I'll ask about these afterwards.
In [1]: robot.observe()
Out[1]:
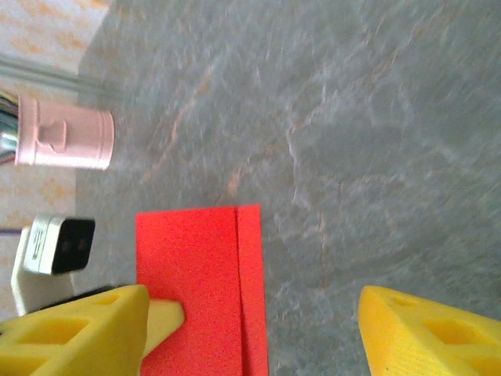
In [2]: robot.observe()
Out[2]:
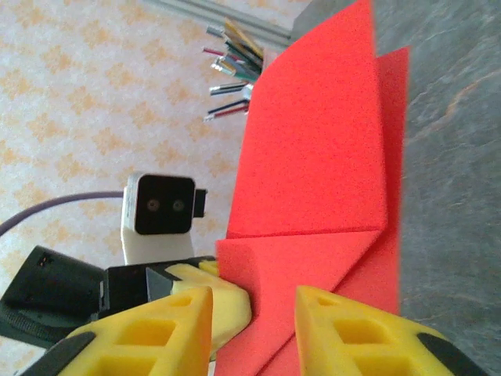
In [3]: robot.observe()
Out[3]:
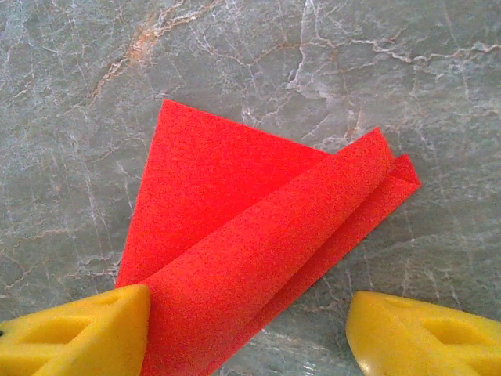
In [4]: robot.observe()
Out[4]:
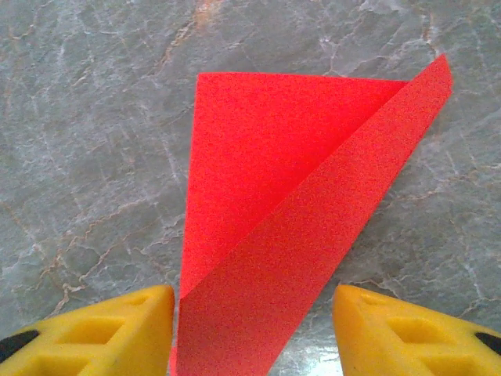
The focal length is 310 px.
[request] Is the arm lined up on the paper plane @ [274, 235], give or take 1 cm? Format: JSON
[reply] {"answer": false}
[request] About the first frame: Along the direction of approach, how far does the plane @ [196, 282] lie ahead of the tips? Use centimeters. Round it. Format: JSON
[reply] {"answer_cm": 10}
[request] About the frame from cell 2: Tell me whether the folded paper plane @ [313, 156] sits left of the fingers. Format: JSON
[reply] {"answer": false}
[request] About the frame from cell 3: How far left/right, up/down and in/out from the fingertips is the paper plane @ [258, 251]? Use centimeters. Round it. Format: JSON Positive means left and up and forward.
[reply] {"left_cm": 0, "up_cm": 2, "forward_cm": 0}
